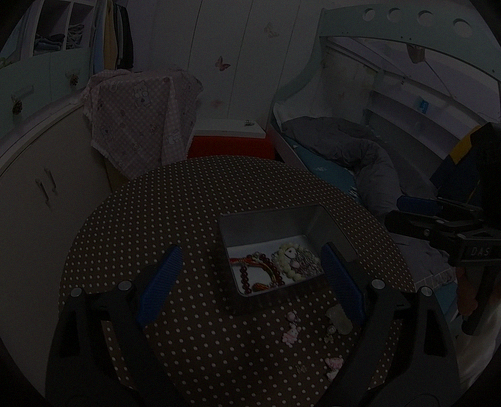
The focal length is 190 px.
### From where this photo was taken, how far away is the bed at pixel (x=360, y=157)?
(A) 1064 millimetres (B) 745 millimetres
A

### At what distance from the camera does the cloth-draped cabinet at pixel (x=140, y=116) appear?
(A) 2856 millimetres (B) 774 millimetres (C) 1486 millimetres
B

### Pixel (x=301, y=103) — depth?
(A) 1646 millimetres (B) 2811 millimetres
A

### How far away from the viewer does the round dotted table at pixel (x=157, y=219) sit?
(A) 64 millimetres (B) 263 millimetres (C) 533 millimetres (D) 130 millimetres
B

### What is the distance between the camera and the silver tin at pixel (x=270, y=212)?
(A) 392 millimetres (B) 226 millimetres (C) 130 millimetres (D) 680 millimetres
B

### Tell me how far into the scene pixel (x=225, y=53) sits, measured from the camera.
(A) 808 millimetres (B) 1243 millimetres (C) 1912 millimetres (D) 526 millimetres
B

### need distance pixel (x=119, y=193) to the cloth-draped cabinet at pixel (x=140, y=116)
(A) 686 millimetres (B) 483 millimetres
A

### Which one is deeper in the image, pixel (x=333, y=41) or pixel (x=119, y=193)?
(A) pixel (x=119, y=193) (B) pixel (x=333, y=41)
B

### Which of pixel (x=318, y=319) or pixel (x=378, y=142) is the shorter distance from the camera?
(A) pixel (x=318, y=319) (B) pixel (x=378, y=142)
A

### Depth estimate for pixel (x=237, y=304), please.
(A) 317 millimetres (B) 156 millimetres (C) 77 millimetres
B

